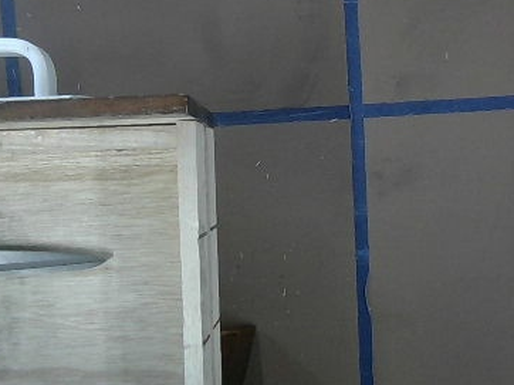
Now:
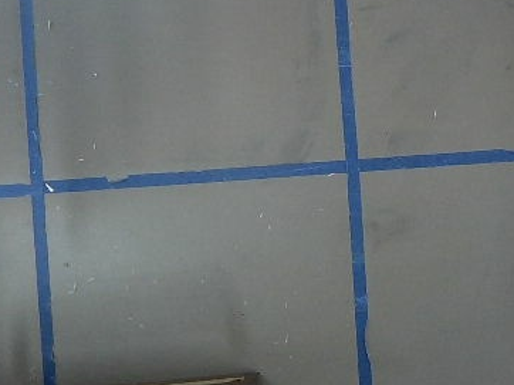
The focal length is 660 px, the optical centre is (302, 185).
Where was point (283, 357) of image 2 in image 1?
[280, 310]
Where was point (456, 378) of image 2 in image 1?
[459, 334]
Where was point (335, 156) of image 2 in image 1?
[338, 101]
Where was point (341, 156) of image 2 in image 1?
[345, 101]
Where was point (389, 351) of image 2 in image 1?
[391, 306]
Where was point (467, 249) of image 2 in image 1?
[476, 201]
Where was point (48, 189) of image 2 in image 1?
hidden
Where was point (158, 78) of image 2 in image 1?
[147, 13]
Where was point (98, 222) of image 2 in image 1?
hidden
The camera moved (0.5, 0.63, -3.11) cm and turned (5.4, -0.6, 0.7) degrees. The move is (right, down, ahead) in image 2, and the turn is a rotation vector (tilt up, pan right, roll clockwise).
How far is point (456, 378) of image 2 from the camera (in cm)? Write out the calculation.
In image 1: (459, 334)
Lens distortion: small
Without the rotation = (459, 334) rotated by (-5.4, 0.6, -0.7) degrees = (473, 399)
Shift in y = 399 − 378 = 21 px
Pixels from centre = 399 − 185 = 214 px
Depth = (focal length × move down − pixels from centre × move ahead) ÷ shift = (660 × 0.63 − 214 × (-3.11)) ÷ 21 = (415.8 − (-665.54)) ÷ 21 = 1081.34 ÷ 21 = 51.5 cm
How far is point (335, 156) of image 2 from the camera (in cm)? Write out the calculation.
In image 1: (338, 101)
Lens distortion: small
Without the rotation = (338, 101) rotated by (-5.4, 0.6, -0.7) degrees = (344, 163)
Shift in x = 344 − 335 = 9 px, too small to triangulate
Depth ≈ 50.6 cm
